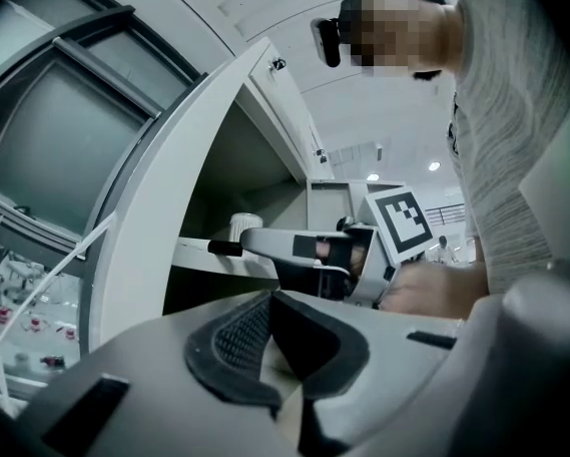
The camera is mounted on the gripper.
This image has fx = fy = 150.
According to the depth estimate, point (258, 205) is 0.424 metres from the camera.
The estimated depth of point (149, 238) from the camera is 0.059 metres.
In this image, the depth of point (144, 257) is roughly 0.056 metres.
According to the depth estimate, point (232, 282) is 0.376 metres from the camera.
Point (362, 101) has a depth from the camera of 1.317 metres.
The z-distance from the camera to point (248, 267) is 0.215 metres.
